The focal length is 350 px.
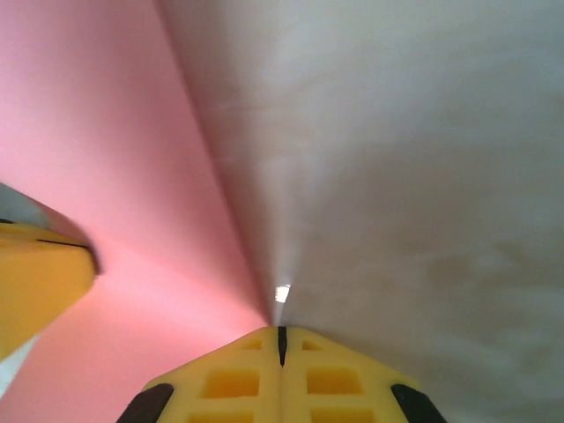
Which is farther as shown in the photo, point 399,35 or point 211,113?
point 211,113

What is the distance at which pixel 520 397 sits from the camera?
0.071 m

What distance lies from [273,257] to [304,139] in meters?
0.031

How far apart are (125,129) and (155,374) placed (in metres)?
0.090

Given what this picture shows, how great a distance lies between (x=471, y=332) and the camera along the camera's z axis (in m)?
0.072

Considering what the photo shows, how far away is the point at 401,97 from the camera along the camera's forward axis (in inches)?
2.57

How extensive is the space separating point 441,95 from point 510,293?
0.040 m

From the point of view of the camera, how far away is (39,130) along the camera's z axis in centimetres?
12.3

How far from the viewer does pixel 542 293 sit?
0.209 ft

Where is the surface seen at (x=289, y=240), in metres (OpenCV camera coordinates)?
(0.002, 0.006, 0.086)

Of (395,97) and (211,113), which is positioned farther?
(211,113)

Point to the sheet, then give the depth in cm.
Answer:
(97, 131), 10.8 cm

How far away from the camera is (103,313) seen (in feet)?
0.443

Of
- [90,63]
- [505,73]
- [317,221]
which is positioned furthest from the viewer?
[90,63]

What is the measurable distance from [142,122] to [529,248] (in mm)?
98

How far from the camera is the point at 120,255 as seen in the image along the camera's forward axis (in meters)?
0.120

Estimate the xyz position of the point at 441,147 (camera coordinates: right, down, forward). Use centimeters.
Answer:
(3.0, -1.3, 6.5)

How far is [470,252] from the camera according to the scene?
0.221 feet
